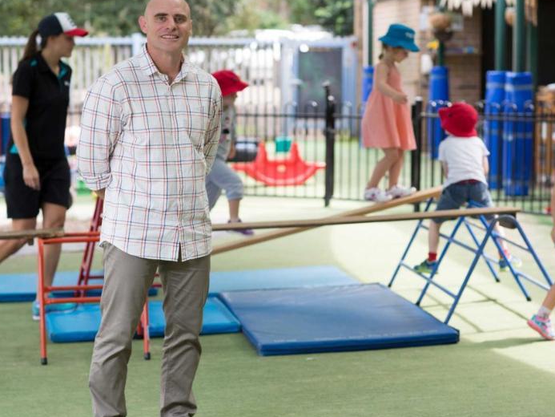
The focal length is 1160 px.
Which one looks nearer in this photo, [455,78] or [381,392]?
[381,392]

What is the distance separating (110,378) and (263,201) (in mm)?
10707

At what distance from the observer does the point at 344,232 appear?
12388mm

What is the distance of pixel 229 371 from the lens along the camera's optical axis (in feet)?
22.1

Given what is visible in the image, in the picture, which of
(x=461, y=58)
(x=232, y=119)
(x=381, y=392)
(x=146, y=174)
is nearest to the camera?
(x=146, y=174)

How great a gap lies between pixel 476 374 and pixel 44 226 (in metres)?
2.98

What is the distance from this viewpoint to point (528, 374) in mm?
6561

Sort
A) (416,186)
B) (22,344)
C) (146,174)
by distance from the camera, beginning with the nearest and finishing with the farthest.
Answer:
(146,174) < (22,344) < (416,186)

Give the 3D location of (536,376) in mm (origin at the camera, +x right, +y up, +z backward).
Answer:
(1465, -947, -6517)

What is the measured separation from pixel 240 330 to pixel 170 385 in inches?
103

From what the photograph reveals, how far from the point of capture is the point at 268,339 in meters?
7.17

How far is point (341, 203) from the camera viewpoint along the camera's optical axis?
15393 millimetres

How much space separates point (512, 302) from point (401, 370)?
2.22 metres

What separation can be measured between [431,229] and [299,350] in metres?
2.60

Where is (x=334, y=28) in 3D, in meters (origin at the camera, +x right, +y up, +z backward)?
(2.07, 6.55, -42.15)

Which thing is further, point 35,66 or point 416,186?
point 416,186

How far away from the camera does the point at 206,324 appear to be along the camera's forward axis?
770cm

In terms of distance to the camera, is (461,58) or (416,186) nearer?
(416,186)

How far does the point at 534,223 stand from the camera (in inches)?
510

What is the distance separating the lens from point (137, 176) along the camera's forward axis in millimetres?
4836

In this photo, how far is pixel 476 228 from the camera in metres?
12.4

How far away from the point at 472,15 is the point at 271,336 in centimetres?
1655

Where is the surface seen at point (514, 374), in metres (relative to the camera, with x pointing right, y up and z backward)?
(1.35, -0.94, -6.59)
